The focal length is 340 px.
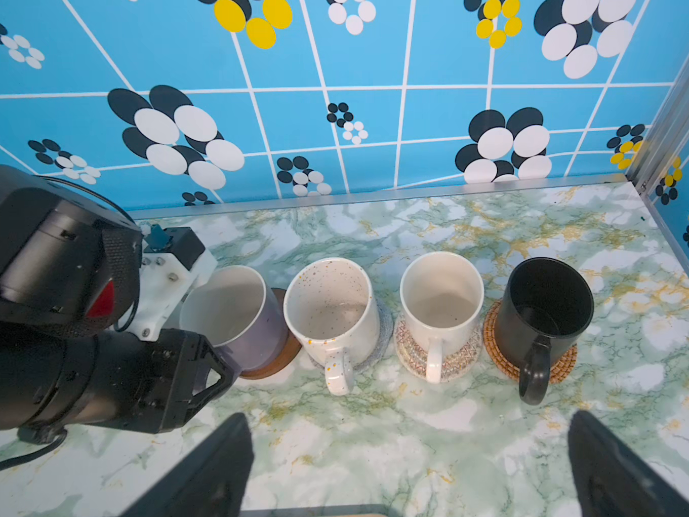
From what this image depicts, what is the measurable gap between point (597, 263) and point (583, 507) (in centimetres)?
44.7

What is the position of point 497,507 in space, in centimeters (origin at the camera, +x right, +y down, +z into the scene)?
(14.5, 21.7, 31.2)

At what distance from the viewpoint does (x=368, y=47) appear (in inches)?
16.51

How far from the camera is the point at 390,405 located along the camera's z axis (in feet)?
1.251

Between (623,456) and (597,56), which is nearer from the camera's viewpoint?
(623,456)

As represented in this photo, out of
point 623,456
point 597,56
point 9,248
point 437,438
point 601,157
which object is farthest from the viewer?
point 601,157

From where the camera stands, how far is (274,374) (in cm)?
43.1

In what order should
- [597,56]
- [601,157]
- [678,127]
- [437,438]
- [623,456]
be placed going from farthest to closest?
[601,157] > [678,127] > [597,56] > [437,438] > [623,456]

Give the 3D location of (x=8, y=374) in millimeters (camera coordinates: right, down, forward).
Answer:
(-168, 54, 209)

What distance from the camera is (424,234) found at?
500mm

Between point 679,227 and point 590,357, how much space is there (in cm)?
30.2

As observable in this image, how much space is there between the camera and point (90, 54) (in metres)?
0.469

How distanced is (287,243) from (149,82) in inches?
10.55

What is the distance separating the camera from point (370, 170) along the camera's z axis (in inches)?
22.35

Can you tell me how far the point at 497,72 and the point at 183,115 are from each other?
44.8 cm

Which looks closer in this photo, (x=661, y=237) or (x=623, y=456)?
(x=623, y=456)

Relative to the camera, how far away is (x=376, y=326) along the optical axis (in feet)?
1.257

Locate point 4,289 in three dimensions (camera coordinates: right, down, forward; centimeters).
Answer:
(-15.7, 1.3, 19.0)

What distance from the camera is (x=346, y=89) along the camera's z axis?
466mm

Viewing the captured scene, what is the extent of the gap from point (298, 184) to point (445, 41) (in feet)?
1.040

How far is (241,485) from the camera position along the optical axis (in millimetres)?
105

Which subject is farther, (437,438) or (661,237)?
(661,237)

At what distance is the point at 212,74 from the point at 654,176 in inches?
27.21
